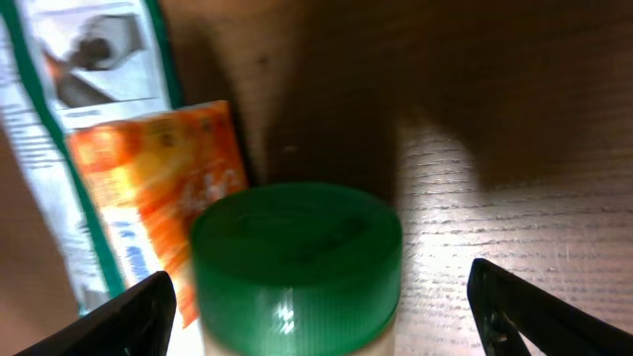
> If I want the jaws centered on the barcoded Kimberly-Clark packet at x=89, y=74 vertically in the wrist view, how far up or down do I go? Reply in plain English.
The end-effector-frame vertical offset from the gripper line to the barcoded Kimberly-Clark packet at x=89, y=74 comes out to 5.4 centimeters up.
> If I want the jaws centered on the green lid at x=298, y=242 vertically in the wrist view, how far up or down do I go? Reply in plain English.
The end-effector-frame vertical offset from the gripper line to the green lid comes out to 1.7 centimeters up.
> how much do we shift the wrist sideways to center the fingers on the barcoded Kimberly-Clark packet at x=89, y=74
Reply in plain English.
The lateral move that lines the hand up with the barcoded Kimberly-Clark packet at x=89, y=74 is 9.6 centimeters to the left.
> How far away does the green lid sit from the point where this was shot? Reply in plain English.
The distance between the camera and the green lid comes out to 8.9 centimeters.
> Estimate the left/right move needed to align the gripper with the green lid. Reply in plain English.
The left-right offset of the green lid with respect to the end effector is 0.4 centimeters to the left.
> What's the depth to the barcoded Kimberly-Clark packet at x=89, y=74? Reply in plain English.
Relative to the camera, the barcoded Kimberly-Clark packet at x=89, y=74 sits at a depth of 13.6 centimeters.
